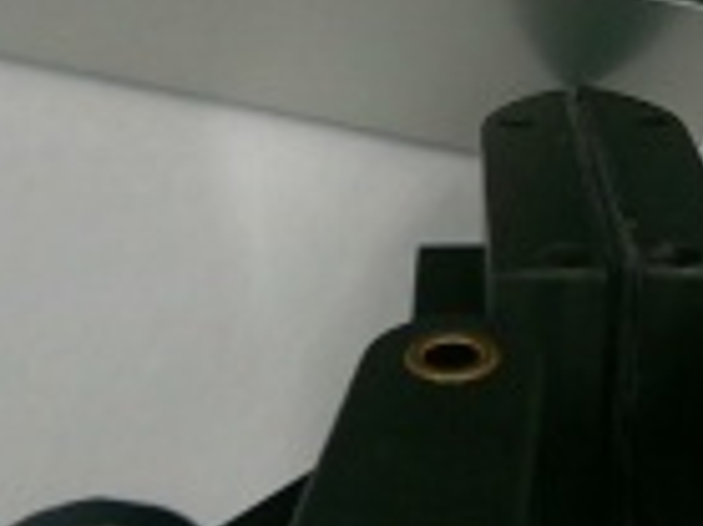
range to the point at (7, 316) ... 11.3 cm
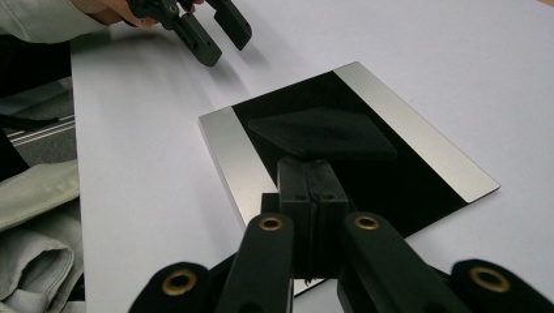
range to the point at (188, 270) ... 5.8 cm
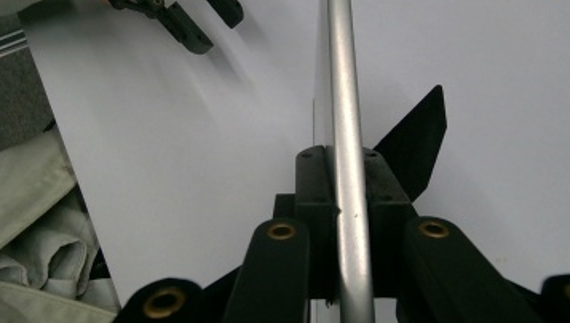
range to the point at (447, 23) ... 32.8 cm
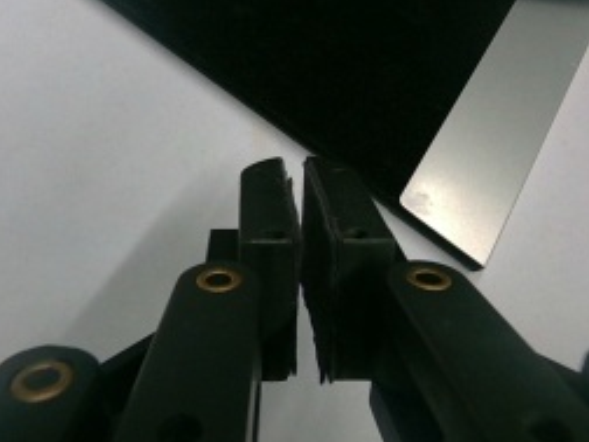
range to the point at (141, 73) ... 12.9 cm
